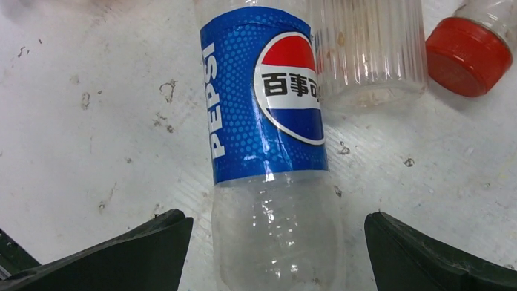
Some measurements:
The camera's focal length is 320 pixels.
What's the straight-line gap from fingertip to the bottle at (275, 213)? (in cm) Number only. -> 0.9
